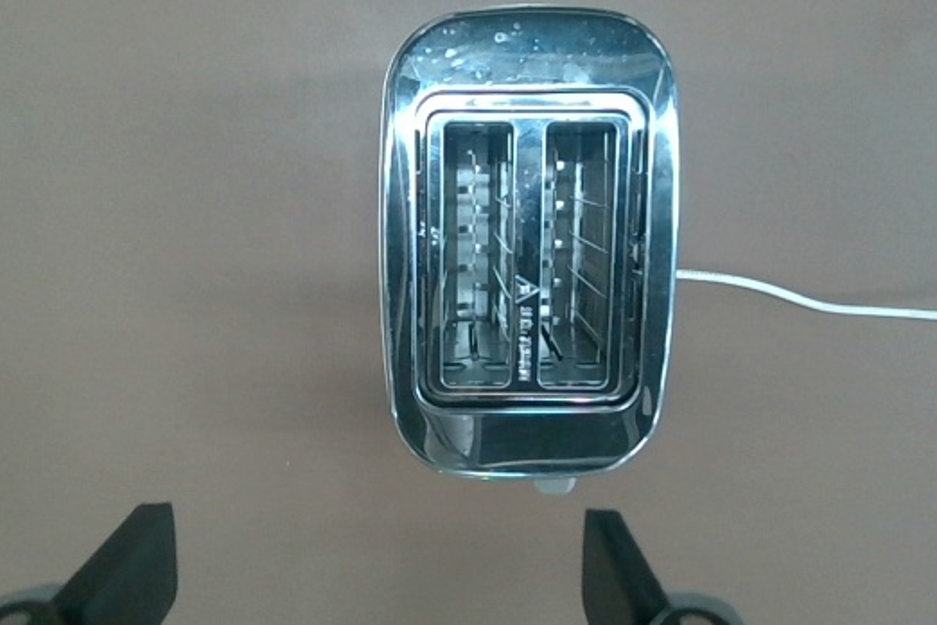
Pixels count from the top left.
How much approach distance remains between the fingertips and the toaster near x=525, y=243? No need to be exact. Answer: Roughly 21 cm.
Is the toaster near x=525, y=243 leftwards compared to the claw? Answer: Nope.
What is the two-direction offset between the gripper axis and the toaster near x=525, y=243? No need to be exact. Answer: 6 cm right, then 5 cm up.
